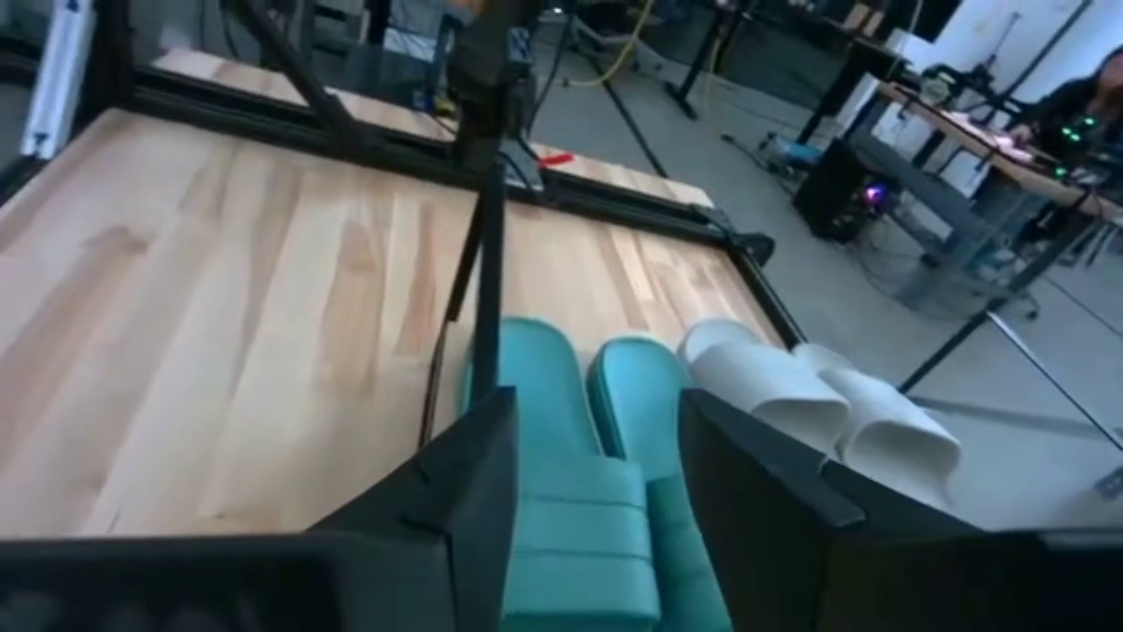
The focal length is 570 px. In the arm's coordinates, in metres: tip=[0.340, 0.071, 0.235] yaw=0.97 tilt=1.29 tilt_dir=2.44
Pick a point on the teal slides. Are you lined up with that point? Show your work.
Teal slides: at (579, 459)
Where the gripper would land if it went straight down: below the image
Error right in the image ≈ 0.047 m
Error up in the image ≈ 0.104 m
Image right, in the arm's axes = (cos(yaw), sin(yaw)) = (cos(0.97), sin(0.97)) = (0.565, 0.825)
Image up, in the arm's axes = (-sin(yaw), cos(yaw)) = (-0.825, 0.565)
Move = error right × image right + error up × image up = 0.047 × (0.565, 0.825) + 0.104 × (-0.825, 0.565) = (-0.059, 0.098) m
New position = tip + move = (0.340, 0.071) + (-0.059, 0.098) = (0.281, 0.169) m
Length of the move = √((-0.059)² + 0.098²) = 0.114 m
Lined up (within 0.02 m)? 0.114 ≥ 0.02, so no
